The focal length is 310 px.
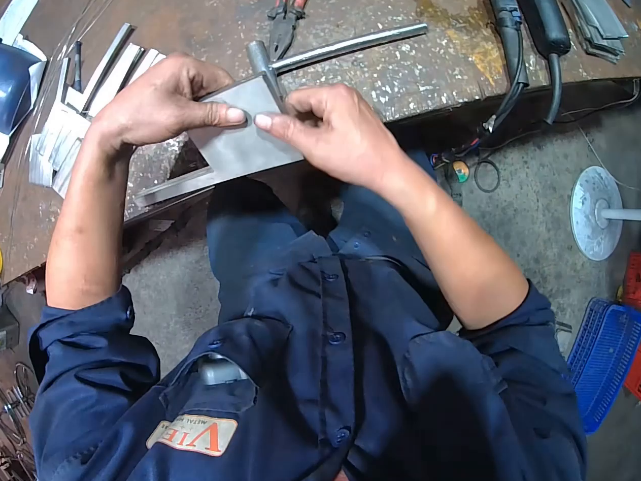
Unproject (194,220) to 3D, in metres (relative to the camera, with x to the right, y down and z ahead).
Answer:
(-0.462, -0.074, 1.083)

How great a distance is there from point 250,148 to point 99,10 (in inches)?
19.48

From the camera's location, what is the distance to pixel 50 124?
0.348 metres

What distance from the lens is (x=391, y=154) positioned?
25.1 cm

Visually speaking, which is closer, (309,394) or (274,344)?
(309,394)

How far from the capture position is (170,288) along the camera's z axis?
1.112 meters

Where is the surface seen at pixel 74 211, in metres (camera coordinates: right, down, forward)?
(-0.222, -0.028, 0.220)

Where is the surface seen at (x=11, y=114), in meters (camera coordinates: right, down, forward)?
(-0.607, -0.270, 0.354)

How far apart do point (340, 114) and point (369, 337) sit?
0.204m

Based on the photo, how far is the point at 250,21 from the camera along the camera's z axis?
34.3 centimetres

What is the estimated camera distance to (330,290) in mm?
356

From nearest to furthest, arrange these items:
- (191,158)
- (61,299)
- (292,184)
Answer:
(61,299), (191,158), (292,184)

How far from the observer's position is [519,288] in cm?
28.0

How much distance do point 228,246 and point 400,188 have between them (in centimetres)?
41.9

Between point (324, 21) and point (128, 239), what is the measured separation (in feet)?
3.619

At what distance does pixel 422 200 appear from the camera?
0.259 meters

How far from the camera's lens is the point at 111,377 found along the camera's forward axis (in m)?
0.215

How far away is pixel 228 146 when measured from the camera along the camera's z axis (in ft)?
0.958

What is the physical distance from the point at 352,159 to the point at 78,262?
0.269m

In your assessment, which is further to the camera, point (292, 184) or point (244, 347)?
point (292, 184)

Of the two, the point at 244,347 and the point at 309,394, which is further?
the point at 244,347

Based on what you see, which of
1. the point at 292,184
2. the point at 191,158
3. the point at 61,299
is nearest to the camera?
the point at 61,299

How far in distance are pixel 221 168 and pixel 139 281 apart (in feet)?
3.473
